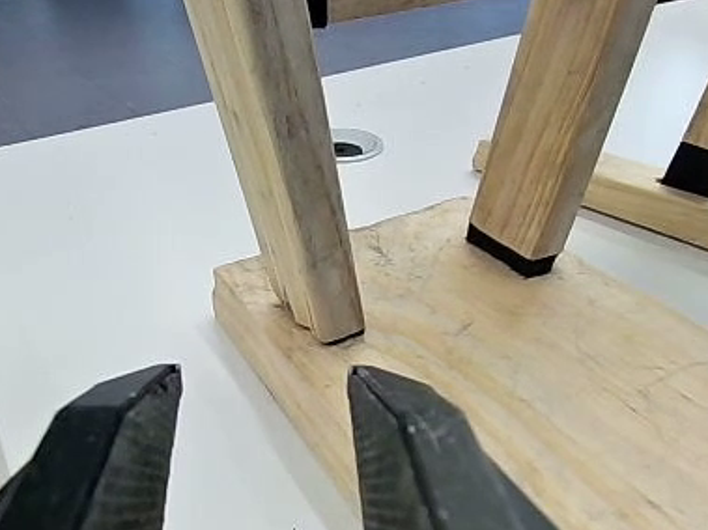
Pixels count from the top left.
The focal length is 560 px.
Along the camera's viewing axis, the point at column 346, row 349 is 0.191 m out.
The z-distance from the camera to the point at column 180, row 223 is 0.309 m.
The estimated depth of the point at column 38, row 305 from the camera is 0.241 m.
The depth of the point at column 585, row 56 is 0.208 m.
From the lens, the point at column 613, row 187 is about 0.333 m away.
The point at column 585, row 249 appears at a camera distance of 0.308 m.
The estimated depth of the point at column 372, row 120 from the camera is 0.448 m.
